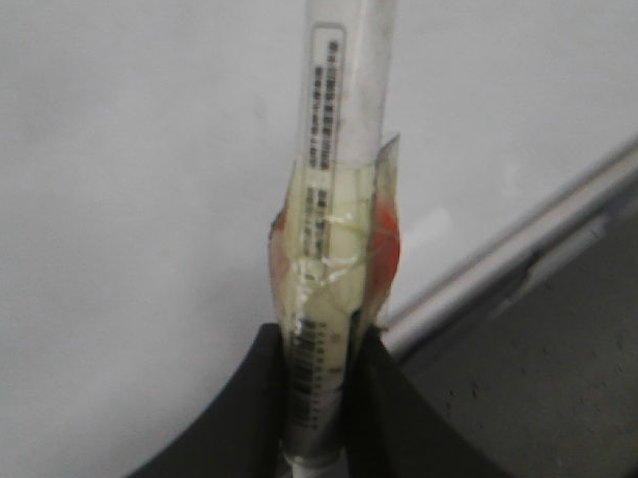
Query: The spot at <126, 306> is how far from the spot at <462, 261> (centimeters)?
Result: Around 16.3 centimeters.
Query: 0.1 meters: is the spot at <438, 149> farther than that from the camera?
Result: yes
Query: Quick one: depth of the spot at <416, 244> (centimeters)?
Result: About 24.9 centimeters from the camera.
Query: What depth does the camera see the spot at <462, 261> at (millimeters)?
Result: Close to 265 millimeters.
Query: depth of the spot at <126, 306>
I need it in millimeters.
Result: The spot at <126, 306> sits about 210 millimeters away.
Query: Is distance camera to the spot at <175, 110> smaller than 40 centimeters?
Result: yes
